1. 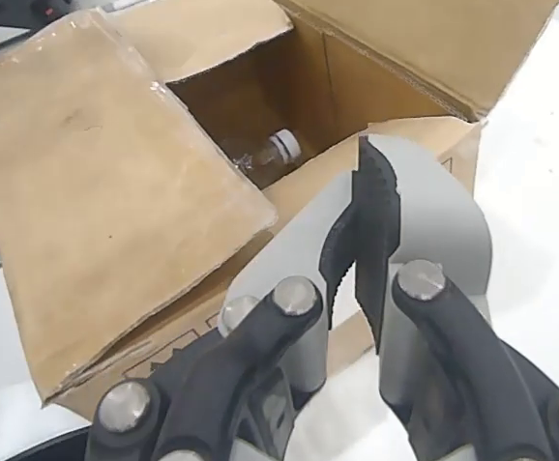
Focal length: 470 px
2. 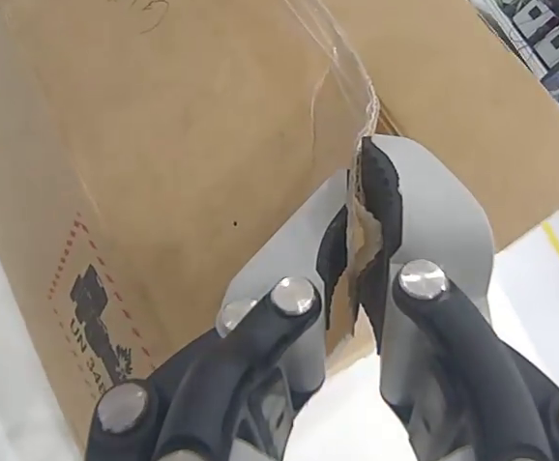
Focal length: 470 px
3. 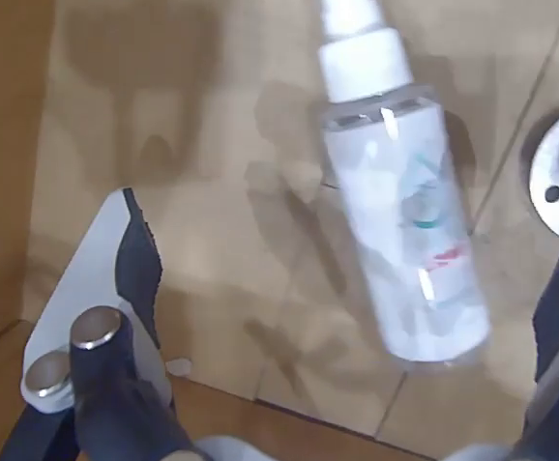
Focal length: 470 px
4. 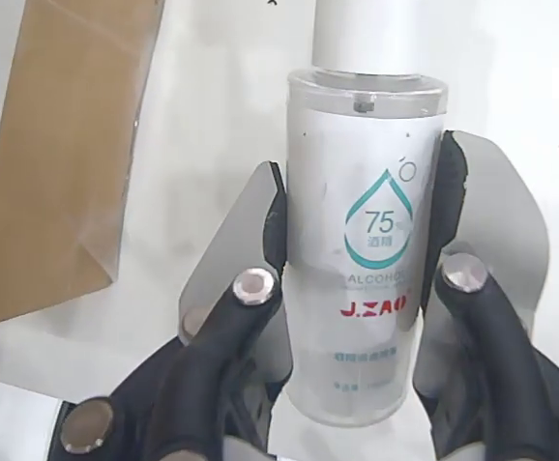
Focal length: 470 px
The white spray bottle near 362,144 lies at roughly 4.0 inches from the camera.
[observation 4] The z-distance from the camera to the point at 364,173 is 4.0 inches.
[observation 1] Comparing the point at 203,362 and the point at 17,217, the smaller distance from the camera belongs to the point at 203,362.
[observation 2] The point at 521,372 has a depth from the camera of 2.9 inches.
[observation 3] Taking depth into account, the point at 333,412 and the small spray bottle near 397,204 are 4.9 inches apart.
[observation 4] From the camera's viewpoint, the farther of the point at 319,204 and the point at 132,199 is the point at 132,199.
